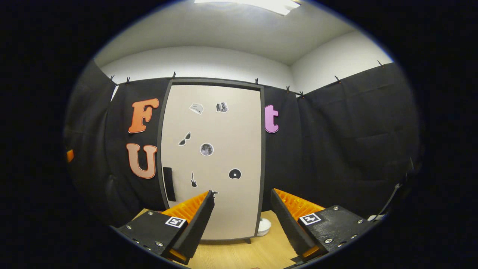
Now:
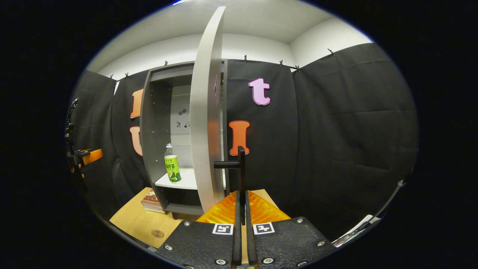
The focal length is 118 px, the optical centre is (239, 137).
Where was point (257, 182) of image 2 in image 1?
hidden
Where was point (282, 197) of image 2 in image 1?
hidden
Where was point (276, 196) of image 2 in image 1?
hidden
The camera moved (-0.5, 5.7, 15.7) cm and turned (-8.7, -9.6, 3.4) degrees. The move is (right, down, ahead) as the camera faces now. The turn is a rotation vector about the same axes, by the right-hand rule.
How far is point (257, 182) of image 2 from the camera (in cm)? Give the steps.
Match in image 1: hidden, so can't triangulate
Estimated depth ≈ 40.8 cm
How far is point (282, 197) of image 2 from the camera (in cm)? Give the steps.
Match in image 1: hidden, so can't triangulate
Estimated depth ≈ 42.4 cm
